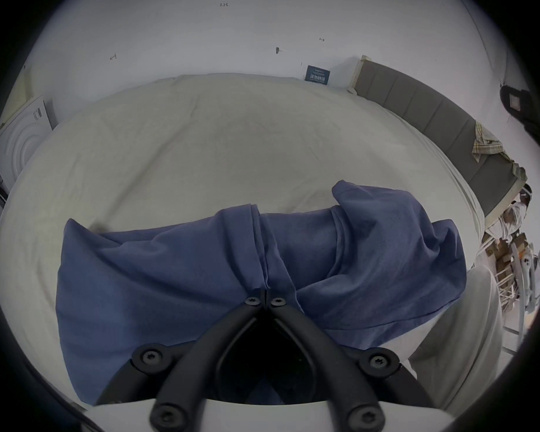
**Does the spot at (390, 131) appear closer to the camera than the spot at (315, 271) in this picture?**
nope

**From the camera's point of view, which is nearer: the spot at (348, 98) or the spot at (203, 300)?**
Measured from the camera, the closer of the spot at (348, 98) and the spot at (203, 300) is the spot at (203, 300).

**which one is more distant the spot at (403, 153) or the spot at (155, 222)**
Of the spot at (403, 153) and the spot at (155, 222), the one sitting further away is the spot at (403, 153).

